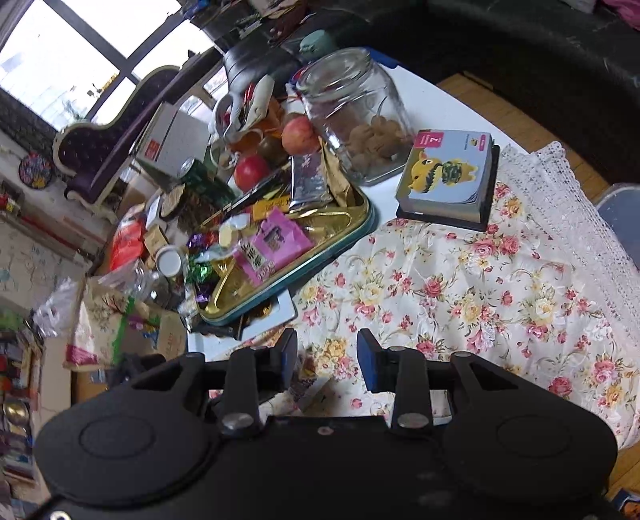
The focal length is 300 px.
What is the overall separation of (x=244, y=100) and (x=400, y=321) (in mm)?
629

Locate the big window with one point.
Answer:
[72, 52]

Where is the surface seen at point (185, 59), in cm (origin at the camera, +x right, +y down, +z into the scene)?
(-115.4, -165.0, 180.4)

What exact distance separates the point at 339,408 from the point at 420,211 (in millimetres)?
266

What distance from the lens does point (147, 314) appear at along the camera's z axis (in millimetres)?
467

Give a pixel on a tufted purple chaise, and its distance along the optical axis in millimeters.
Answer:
(116, 132), 1869 millimeters

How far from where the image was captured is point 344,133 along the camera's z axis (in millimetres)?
371

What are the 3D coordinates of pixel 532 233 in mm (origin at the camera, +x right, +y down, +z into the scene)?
(243, -35, 293)

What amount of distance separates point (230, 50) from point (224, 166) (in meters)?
1.18

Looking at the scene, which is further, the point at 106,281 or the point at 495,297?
the point at 106,281

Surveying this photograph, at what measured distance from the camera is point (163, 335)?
1.508ft

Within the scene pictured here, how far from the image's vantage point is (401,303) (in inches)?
13.26

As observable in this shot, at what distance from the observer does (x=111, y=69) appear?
162.2 centimetres

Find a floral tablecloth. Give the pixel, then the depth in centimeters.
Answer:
(460,288), 31.5 centimeters

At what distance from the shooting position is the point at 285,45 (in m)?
0.79

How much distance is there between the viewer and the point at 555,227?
0.28 metres

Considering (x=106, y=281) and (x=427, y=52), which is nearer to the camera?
(x=106, y=281)

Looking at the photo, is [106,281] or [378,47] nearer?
[106,281]

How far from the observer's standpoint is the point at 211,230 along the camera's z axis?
0.48 metres

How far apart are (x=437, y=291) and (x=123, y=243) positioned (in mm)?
711
